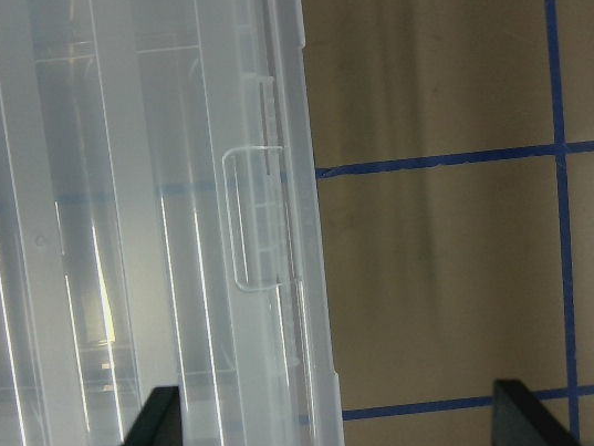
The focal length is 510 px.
Relative to the camera, the surface at (570, 24) sits at a depth of 18.6 in.
Between the surface at (550, 194) and the surface at (570, 24), the distance is 6.2 in.
The surface at (558, 121) lies at roughly 19.0 in from the camera.
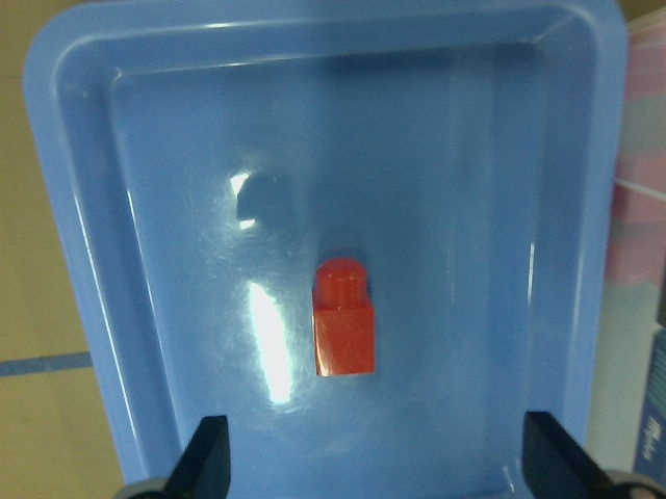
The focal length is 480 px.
Relative to the camera, the surface at (62, 66) sits at a depth of 7.9 in.
Between the surface at (566, 279) and the blue tray at (157, 208), the distance is 8.3 in.
The blue tray at (157, 208) lies at roughly 9.7 in from the camera.
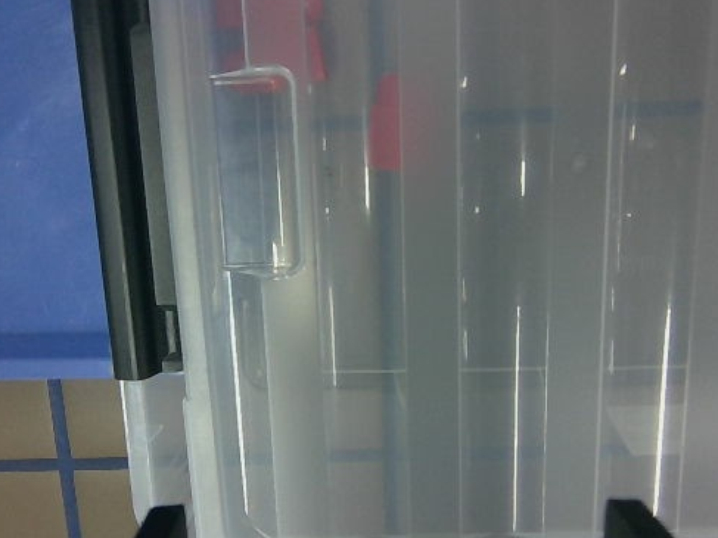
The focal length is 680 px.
Relative to the camera, the surface at (5, 108) sits at a depth of 17.1 in.
Between the surface at (11, 273) and the surface at (42, 242), the distance is 1.2 in.
The surface at (140, 285) lies at roughly 10.8 in from the camera.
